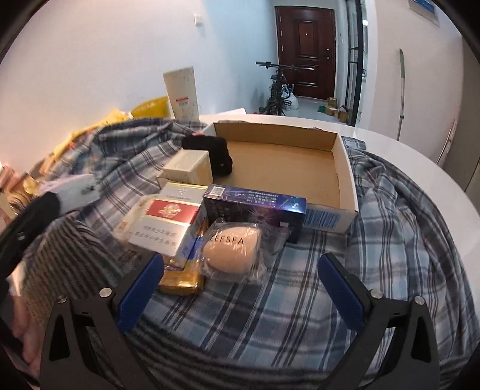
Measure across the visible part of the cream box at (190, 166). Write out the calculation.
True size ≈ 5.7 cm
Endpoints: (166, 164), (210, 169)
Apparent size = sqrt((210 - 166)^2 + (169 - 164)^2) = 44 px
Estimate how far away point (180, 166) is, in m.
0.209
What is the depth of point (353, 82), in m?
1.773
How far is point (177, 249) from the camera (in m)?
0.143
